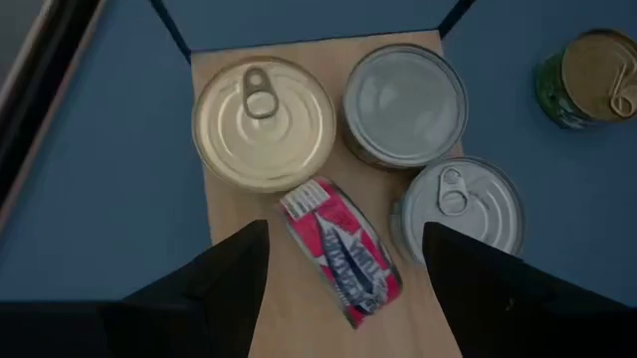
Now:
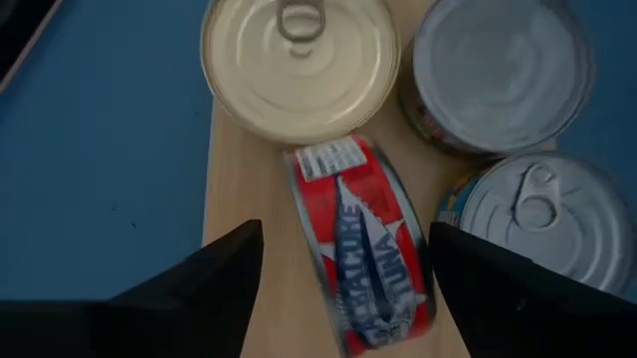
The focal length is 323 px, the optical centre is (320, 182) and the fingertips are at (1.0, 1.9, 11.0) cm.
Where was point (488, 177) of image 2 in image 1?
[415, 185]
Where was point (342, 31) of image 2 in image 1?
[291, 104]
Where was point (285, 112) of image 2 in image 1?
[263, 170]
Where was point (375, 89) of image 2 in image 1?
[323, 142]
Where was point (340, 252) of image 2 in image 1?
[330, 259]
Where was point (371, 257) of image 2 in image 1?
[349, 256]
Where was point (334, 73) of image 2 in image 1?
[292, 135]
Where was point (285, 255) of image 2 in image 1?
[284, 272]
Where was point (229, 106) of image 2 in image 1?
[219, 172]
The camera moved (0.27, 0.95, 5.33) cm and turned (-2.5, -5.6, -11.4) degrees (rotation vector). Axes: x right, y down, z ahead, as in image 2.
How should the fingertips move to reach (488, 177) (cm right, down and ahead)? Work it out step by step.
In image 1: (415, 185)
Lens distortion: small
Without the rotation = (415, 185) rotated by (2.5, 5.6, 11.4) degrees = (449, 193)
Disparity in x = 449 - 488 = -39 px
Pixels from centre = 449 - 320 = 129 px
Depth = (focal length × move right - pixels from centre × move ahead) / disparity = (323 × 0.27 - 129 × 5.33) / (-39) = (87.21 - 687.57) / (-39) = -600.36 / (-39) = 15.4 cm
Right of the camera = (x - centre x) × depth / focal length = (488 - 320) × 15.4 / 323 = 8.0 cm
Down from the camera = (y - centre y) × depth / focal length = (177 - 182) × 15.4 / 323 = -0.2 cm
From the fingertips = (right, down, depth) - fingertips = (8.0, -0.2, 15.4) - (1.0, 1.9, 11.0) = (7.0, -2.1, 4.4) cm
Would closing now pinch that exact spot? no
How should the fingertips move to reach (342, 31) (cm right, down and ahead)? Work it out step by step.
In image 1: (291, 104)
Lens distortion: small
Without the rotation = (291, 104) rotated by (2.5, 5.6, 11.4) degrees = (340, 88)
Disparity in y = 88 - 31 = 57 px
Pixels from centre = 88 - 182 = -94 px
Depth = (focal length × move down - pixels from centre × move ahead) / disparity = (323 × 0.95 - (-94) × 5.33) / 57 = (306.85 - (-501.02)) / 57 = 807.87 / 57 = 14.2 cm
Right of the camera = (x - centre x) × depth / focal length = (342 - 320) × 14.2 / 323 = 1.0 cm
Down from the camera = (y - centre y) × depth / focal length = (31 - 182) × 14.2 / 323 = -6.6 cm
From the fingertips = (right, down, depth) - fingertips = (1.0, -6.6, 14.2) - (1.0, 1.9, 11.0) = (0.0, -8.5, 3.2) cm
Would closing now pinch that exact spot? no
